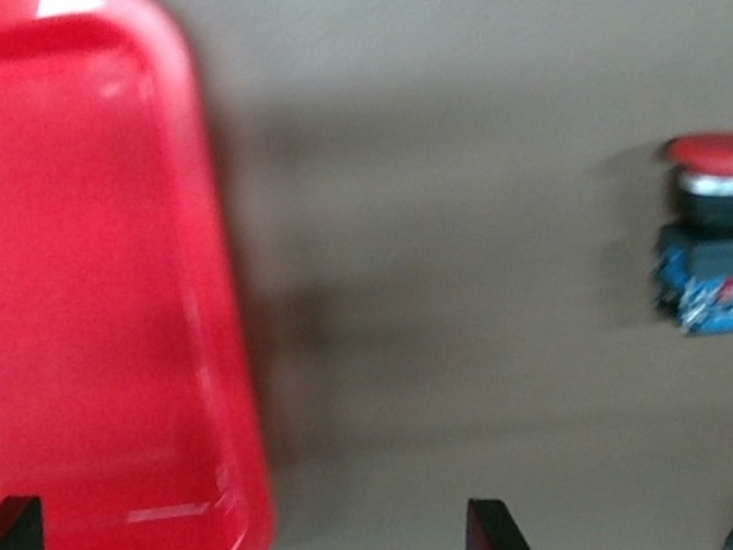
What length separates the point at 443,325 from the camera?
0.325 m

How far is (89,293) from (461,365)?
0.169 meters

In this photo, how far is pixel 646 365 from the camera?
34.1cm

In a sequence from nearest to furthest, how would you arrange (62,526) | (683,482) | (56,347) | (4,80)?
(4,80)
(56,347)
(62,526)
(683,482)

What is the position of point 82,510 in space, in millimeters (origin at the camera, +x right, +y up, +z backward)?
(-136, -113, -337)

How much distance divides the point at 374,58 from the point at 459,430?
174 mm

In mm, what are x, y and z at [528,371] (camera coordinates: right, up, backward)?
(73, -43, -336)

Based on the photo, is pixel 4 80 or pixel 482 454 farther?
pixel 482 454

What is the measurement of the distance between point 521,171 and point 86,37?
0.602 ft

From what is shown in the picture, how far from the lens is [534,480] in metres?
0.354

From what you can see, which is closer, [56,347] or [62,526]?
[56,347]

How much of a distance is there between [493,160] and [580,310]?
8.0 cm

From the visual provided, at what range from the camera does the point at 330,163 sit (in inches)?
11.72

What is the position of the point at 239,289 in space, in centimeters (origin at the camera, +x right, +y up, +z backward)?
(-5.6, -0.6, -31.1)

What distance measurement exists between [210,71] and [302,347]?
126 millimetres

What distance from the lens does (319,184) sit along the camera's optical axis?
0.300 m

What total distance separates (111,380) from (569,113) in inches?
9.04

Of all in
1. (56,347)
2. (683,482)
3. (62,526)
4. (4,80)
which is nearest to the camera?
(4,80)

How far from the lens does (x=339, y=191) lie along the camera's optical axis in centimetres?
30.2

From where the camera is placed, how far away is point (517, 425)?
1.129 ft

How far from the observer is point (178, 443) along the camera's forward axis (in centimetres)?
33.1

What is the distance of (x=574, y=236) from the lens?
318 millimetres

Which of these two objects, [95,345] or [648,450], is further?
[648,450]
